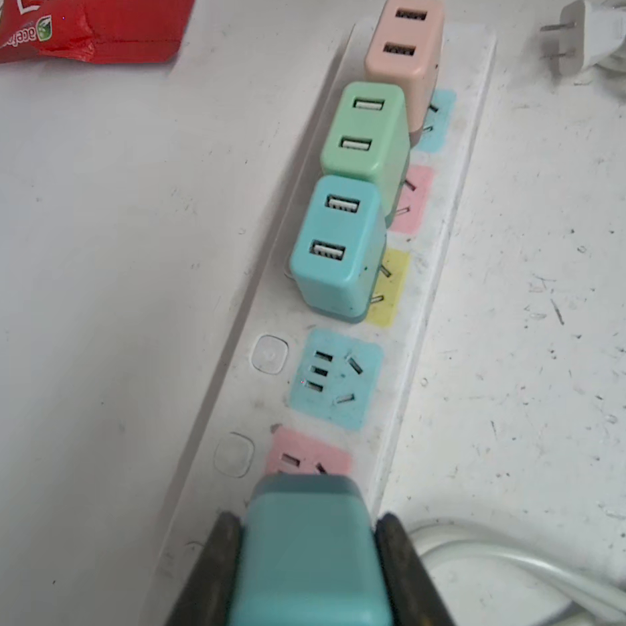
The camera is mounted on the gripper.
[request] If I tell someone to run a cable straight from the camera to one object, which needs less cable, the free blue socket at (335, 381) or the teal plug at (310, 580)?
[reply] the teal plug
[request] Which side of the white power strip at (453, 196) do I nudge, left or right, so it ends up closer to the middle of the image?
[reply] right
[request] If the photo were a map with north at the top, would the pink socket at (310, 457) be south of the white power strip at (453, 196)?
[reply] yes
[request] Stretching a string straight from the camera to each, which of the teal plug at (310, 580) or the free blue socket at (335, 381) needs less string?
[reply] the teal plug
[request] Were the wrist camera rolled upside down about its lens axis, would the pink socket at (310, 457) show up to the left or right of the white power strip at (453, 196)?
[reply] right
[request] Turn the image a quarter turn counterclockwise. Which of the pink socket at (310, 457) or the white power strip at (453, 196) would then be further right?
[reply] the pink socket
